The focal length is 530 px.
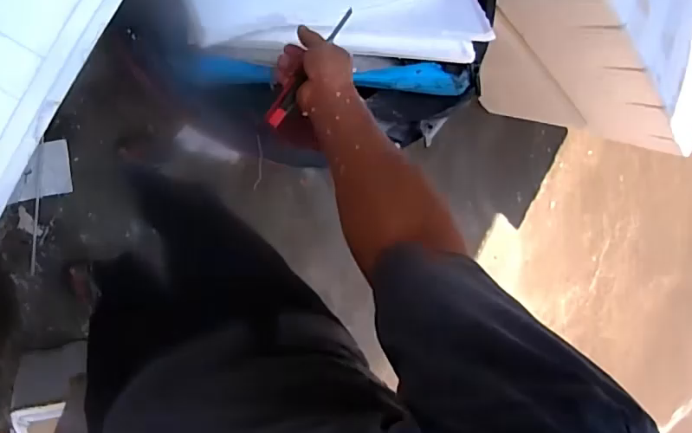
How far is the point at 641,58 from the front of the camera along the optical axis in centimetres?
88.5

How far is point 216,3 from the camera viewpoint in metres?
0.67

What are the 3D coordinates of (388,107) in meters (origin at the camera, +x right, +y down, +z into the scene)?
(0.073, -0.178, 0.869)

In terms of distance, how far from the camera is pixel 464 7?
812 millimetres

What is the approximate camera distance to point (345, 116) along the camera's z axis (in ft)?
1.84

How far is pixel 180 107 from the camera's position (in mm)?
740

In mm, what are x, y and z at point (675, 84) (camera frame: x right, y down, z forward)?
(733, -251, 965)

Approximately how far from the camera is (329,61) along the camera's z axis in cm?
61.3

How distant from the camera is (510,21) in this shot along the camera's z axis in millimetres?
1005

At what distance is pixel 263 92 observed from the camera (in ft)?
2.43

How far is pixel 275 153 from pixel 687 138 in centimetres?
95.6

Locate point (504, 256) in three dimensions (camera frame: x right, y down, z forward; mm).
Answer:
(588, 151, 1890)

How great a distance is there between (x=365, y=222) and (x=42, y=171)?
92.8cm

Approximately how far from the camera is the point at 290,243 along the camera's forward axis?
130.0cm
